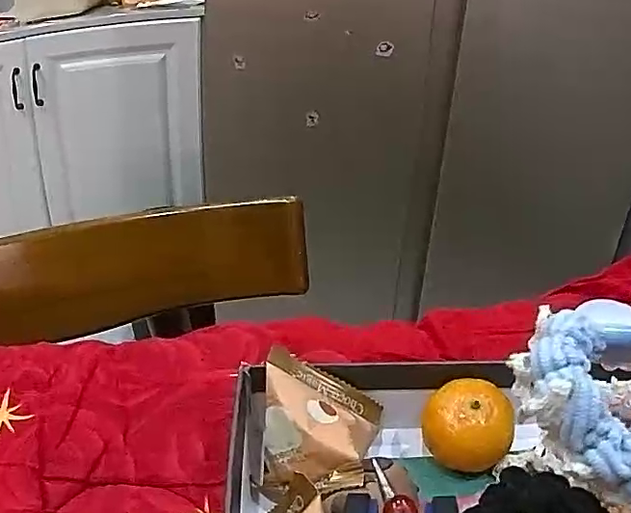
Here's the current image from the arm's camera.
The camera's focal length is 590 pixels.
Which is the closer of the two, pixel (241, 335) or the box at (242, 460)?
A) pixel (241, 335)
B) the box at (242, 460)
B
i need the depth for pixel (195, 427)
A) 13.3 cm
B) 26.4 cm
B
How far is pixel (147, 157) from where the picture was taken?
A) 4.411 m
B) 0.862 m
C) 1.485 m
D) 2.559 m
C
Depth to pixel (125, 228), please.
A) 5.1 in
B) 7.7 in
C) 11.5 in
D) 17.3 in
D
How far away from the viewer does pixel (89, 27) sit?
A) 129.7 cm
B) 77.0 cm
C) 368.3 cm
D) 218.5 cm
A
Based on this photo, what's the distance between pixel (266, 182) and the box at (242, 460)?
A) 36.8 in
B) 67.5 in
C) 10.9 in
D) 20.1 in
A
